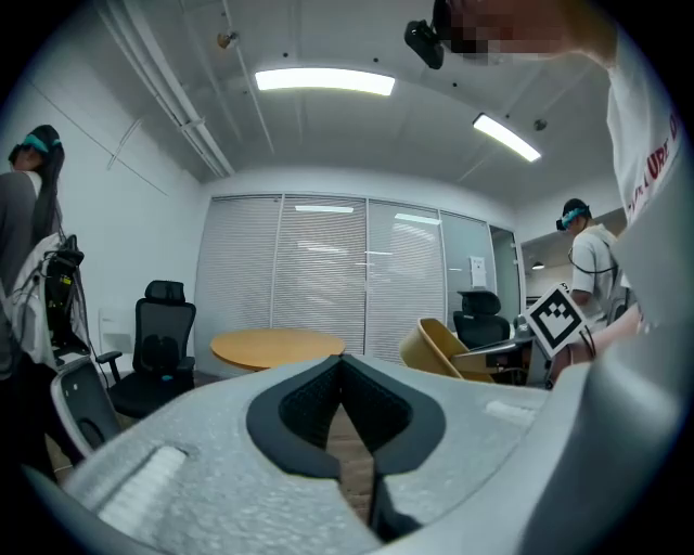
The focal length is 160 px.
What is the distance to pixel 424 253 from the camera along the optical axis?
2.04m

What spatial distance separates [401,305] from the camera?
192.2 centimetres

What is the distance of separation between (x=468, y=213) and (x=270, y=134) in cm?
341.6

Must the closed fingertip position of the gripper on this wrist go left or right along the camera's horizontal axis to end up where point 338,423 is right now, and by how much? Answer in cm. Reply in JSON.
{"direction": "left", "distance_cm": 7.5}

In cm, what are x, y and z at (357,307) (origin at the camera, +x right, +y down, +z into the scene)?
(12.9, 36.8, 186.6)

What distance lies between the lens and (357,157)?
209.9cm

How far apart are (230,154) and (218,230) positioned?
1326 millimetres

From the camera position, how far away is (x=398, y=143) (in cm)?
216.1

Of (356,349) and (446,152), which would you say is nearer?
(356,349)

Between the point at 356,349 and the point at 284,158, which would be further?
the point at 284,158

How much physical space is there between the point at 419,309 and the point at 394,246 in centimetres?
85.8

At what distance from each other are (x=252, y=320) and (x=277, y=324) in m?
0.31

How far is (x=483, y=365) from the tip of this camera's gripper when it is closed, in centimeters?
19.4

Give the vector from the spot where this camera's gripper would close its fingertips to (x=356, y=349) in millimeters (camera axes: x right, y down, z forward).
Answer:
(109, 811, 1696)

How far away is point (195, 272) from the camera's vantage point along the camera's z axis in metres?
1.67

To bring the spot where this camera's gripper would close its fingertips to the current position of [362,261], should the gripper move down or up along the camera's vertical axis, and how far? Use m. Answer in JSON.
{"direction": "up", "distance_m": 0.219}

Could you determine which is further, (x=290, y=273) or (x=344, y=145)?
(x=344, y=145)

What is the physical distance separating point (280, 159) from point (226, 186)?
86.8 centimetres

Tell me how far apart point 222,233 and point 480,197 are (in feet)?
13.66

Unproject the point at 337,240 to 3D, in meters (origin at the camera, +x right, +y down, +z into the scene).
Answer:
(-0.100, -0.428, 1.934)

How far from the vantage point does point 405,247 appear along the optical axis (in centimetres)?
202.0

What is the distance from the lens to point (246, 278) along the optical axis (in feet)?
5.78

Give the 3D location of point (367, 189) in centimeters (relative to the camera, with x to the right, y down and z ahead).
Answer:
(28.4, -117.8, 206.3)

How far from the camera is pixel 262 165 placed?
6.365ft

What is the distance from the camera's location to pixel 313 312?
180.5cm
